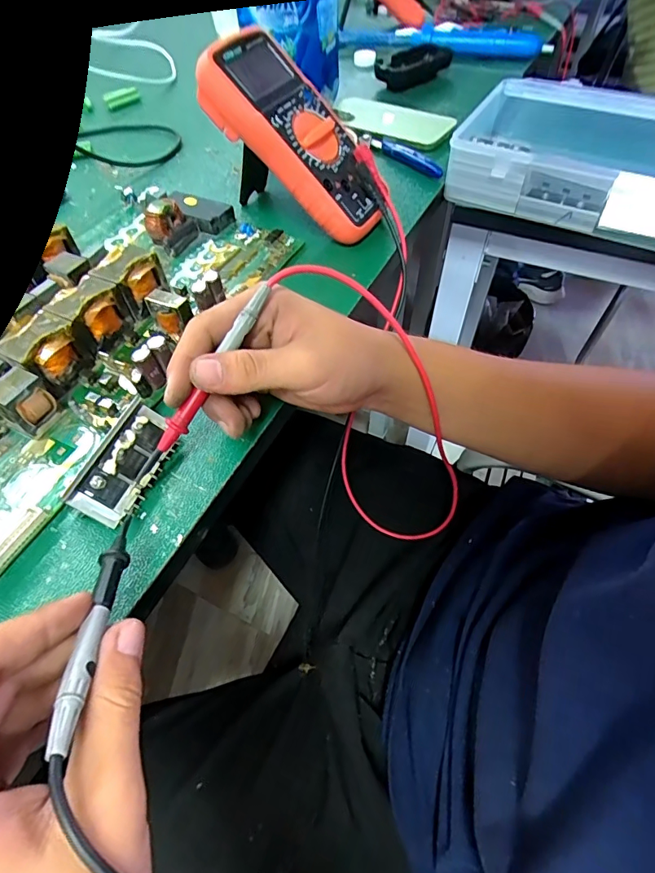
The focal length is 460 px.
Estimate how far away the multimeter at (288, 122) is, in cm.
37.4
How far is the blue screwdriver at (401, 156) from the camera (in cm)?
47.5
